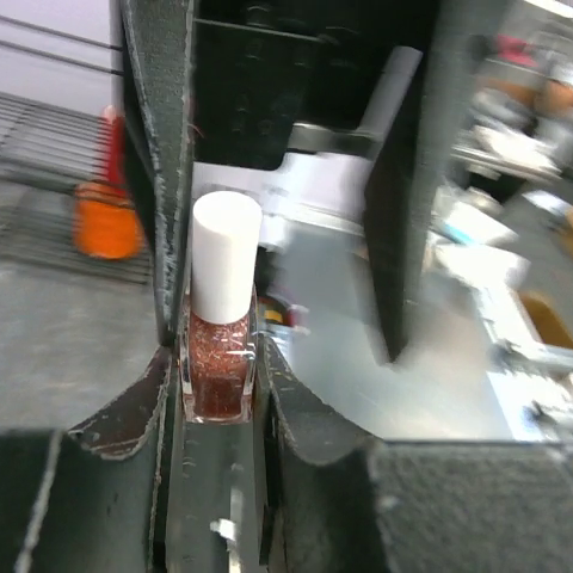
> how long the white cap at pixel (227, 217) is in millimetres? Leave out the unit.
33
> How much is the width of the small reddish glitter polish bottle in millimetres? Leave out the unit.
19
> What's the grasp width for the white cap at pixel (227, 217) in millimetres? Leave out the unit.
14
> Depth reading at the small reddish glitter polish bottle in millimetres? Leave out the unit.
119
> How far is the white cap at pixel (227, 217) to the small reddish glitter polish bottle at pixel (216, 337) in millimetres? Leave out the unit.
33
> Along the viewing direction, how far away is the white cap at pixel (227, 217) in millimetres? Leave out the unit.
103
